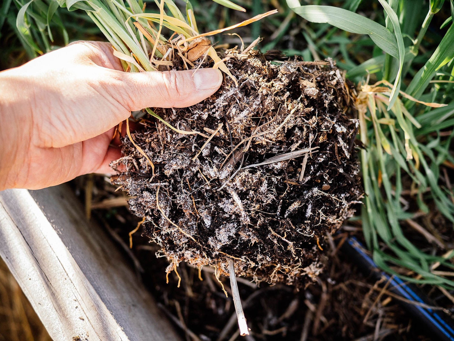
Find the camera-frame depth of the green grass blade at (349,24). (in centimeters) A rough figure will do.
23 centimeters or so.

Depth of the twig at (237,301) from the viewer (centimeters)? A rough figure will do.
The camera is 23 centimeters from the twig at (237,301).

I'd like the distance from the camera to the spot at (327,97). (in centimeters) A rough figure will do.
Around 24 centimeters.

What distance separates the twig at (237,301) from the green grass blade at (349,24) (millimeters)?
Straight line: 194 millimeters.

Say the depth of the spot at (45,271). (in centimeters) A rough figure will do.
Looks like 25 centimeters.

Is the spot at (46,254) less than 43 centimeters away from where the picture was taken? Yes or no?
yes

